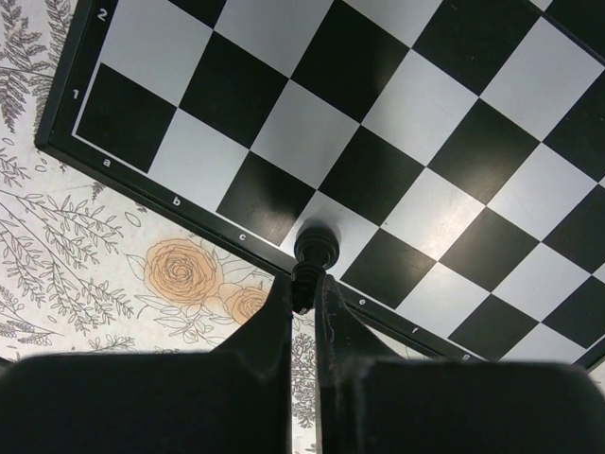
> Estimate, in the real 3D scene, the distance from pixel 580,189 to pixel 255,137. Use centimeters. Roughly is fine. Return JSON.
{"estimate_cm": 13}
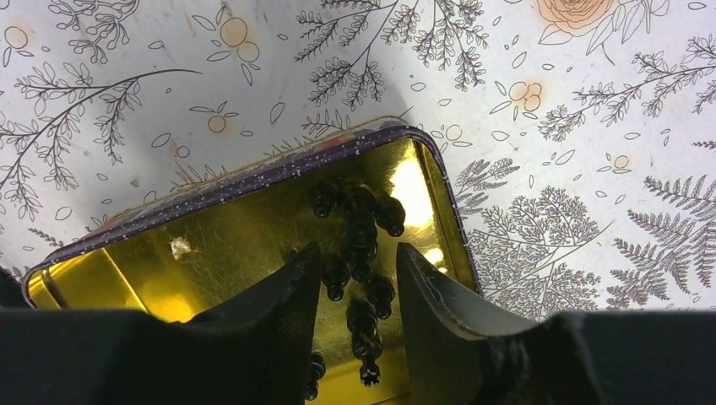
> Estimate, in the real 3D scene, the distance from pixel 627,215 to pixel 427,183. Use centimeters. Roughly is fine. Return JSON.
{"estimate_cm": 12}
